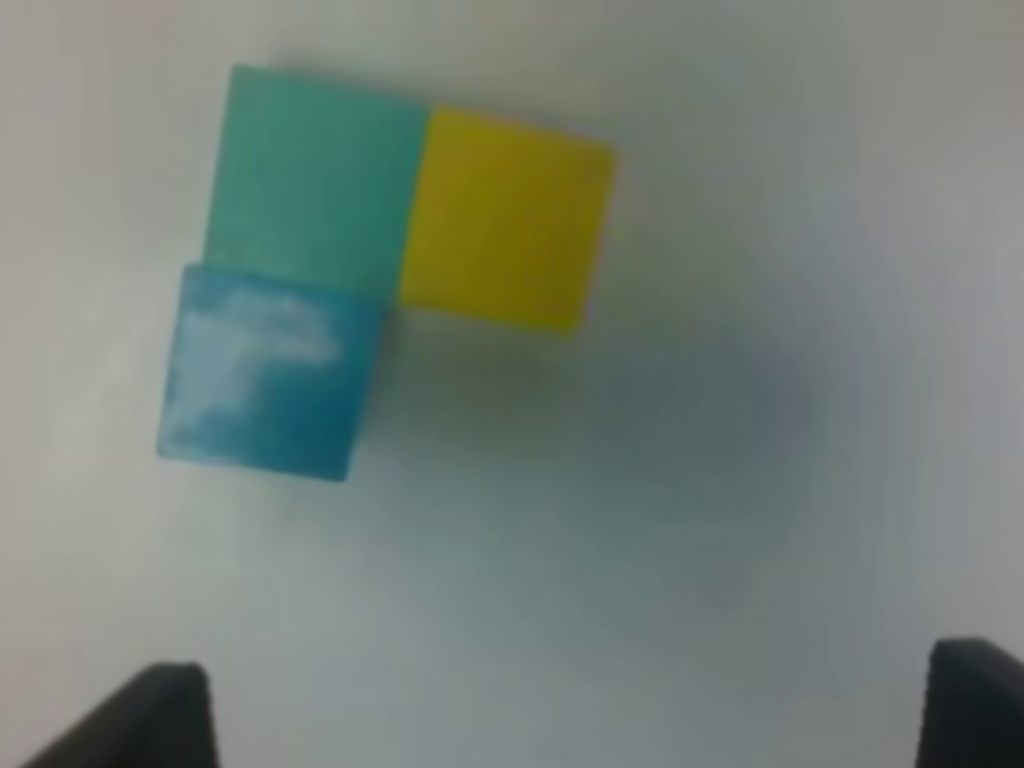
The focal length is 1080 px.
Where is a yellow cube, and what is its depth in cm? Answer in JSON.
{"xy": [508, 218], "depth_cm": 24.1}
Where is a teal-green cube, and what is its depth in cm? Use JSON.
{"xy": [317, 170], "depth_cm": 23.4}
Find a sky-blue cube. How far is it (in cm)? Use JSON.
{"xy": [269, 371], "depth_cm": 23.5}
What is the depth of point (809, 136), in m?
0.28
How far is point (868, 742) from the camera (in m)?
0.31
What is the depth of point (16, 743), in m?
0.28
